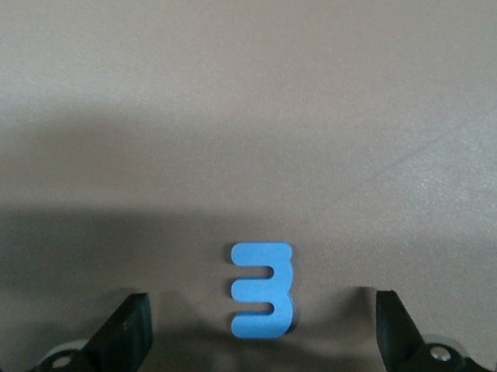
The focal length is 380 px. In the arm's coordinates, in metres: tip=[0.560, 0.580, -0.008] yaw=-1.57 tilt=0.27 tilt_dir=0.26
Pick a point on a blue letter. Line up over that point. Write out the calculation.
Blue letter: at (250, 325)
Going straight down, the gripper lands at: (264, 297)
Gap right in the image ≈ -0.004 m
Gap up in the image ≈ -0.009 m
Image right, in the arm's axes = (cos(yaw), sin(yaw)) = (cos(-1.57), sin(-1.57)) = (0.001, -1.000)
Image up, in the arm's axes = (-sin(yaw), cos(yaw)) = (1.000, 0.001)
Move = gap right · image right + gap up · image up = -0.004 · (0.001, -1.000) + (-0.009) · (1.000, 0.001) = (-0.009, 0.004) m
Goal = tip + move = (0.560, 0.580) + (-0.009, 0.004) = (0.551, 0.584) m
Distance to move = √((-0.009)² + 0.004²) = 0.010 m
Lined up to begin with (within 0.02 m)? 0.010 < 0.02, so yes
